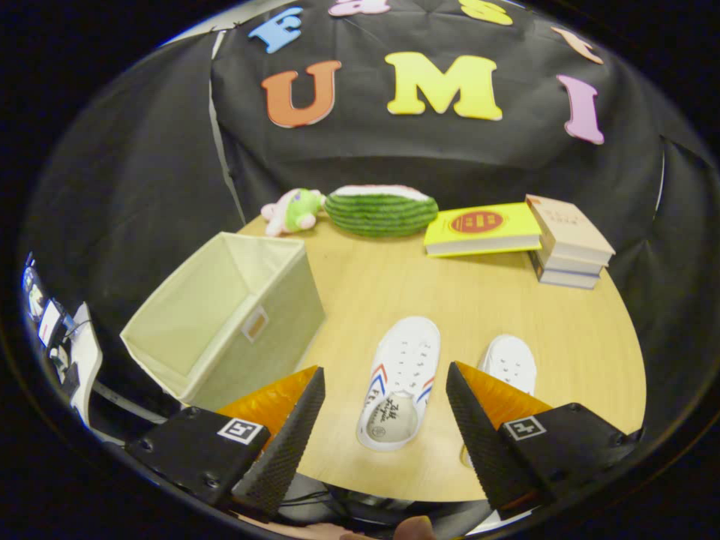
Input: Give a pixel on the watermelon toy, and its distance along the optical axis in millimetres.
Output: x=381, y=211, 556 mm
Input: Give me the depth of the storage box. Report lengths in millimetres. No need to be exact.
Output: 402 mm.
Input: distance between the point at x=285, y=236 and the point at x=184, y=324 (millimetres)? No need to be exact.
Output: 461 mm.
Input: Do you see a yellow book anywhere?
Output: Yes.
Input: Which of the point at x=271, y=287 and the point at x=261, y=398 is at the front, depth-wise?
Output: The point at x=261, y=398.
